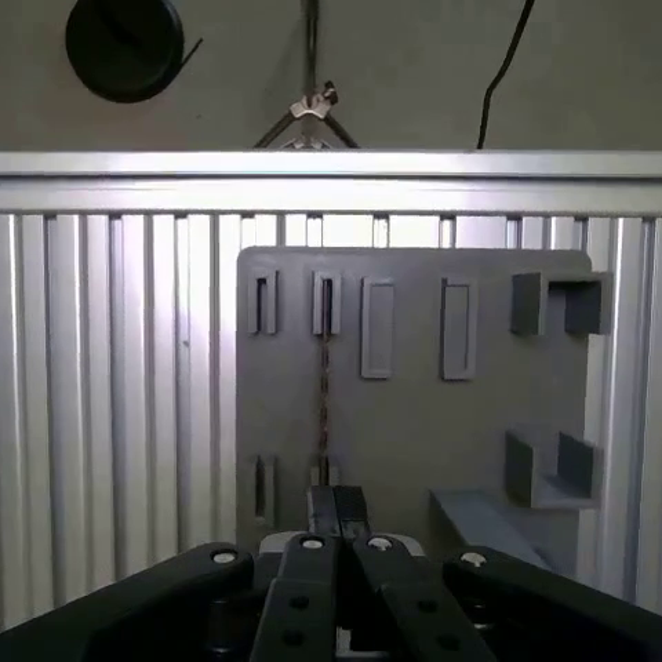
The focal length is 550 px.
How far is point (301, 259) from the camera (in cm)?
31.6
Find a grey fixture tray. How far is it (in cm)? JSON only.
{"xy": [459, 345], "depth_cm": 31.3}
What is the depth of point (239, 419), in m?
0.324
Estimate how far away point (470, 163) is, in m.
0.319
